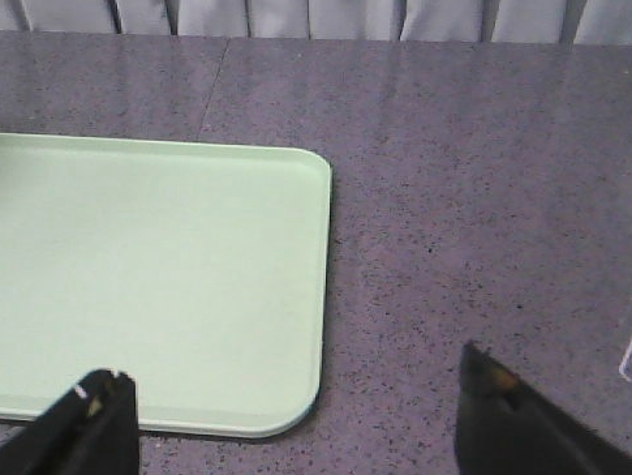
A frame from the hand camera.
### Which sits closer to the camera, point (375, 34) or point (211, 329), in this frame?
point (211, 329)

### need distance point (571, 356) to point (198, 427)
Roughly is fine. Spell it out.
twenty-one centimetres

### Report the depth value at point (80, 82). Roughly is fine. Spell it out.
sixty-one centimetres

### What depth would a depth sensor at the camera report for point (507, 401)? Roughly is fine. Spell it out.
ten centimetres

